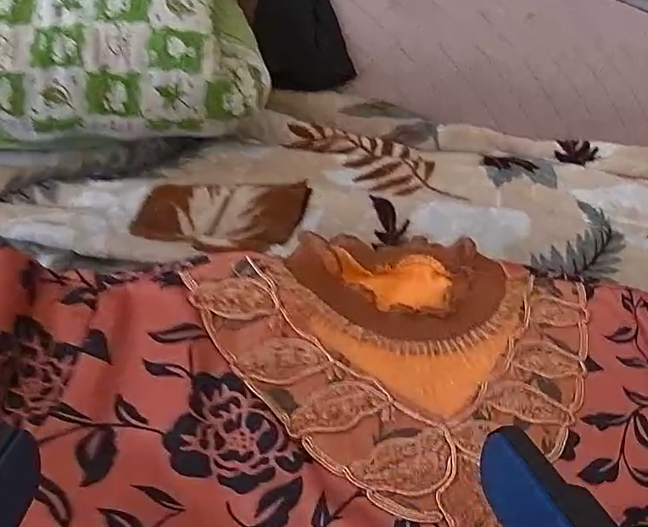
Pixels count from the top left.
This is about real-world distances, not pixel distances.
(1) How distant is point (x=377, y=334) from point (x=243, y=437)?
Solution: about 105 mm
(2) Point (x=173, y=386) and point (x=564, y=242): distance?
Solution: about 338 mm
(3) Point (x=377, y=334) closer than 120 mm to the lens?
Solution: no
